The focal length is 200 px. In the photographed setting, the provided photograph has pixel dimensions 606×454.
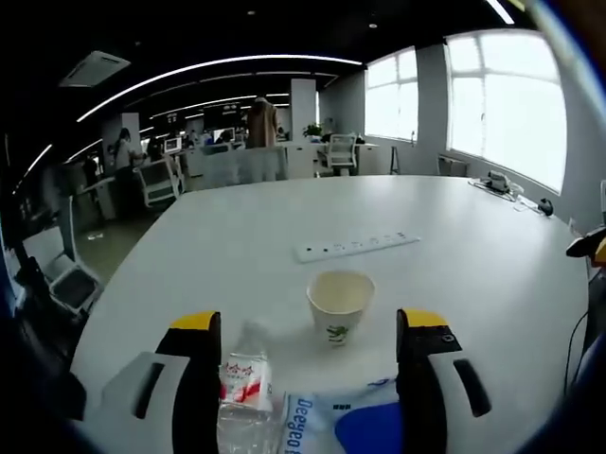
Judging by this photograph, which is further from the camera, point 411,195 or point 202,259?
point 411,195

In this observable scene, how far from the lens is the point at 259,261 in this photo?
1.218ft

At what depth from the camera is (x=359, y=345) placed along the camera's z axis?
0.691 feet

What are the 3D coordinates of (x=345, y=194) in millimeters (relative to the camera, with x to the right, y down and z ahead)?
(132, -111, 719)

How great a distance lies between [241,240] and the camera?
439 mm

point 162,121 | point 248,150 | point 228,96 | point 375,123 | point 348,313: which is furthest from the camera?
point 228,96

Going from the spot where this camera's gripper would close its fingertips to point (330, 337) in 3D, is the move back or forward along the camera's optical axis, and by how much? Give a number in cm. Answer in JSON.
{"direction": "forward", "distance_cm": 7.3}

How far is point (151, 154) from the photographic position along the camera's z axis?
169.3cm

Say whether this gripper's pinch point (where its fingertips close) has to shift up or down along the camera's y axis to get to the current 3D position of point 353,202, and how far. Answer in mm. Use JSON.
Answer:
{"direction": "up", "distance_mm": 122}

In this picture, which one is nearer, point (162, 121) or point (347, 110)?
point (162, 121)

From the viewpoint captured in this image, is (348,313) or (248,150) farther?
(248,150)

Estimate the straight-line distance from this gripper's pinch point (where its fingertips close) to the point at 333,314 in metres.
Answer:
0.06

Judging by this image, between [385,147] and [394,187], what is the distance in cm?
299.1

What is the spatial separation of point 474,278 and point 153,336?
0.57 metres

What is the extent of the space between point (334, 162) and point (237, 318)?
3.17 m

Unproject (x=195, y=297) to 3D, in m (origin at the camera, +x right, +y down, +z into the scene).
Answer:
(-0.188, 0.120, 0.278)

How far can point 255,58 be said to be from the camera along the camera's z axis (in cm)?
272.0

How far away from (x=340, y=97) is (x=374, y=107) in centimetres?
176.7

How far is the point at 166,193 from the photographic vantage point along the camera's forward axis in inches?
79.53

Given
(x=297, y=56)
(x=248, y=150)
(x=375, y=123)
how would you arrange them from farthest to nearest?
1. (x=375, y=123)
2. (x=297, y=56)
3. (x=248, y=150)

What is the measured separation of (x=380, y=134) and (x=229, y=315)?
4.20m

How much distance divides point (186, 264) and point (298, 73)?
18.801ft

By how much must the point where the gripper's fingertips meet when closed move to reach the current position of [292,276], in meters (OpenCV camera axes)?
(-0.026, 0.038, 0.209)

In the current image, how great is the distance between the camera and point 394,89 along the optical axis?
284.3 centimetres

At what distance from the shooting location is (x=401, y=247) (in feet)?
1.33

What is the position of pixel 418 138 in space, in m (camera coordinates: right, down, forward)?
(1.718, -1.361, 2.614)

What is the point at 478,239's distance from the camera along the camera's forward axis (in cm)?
40.9
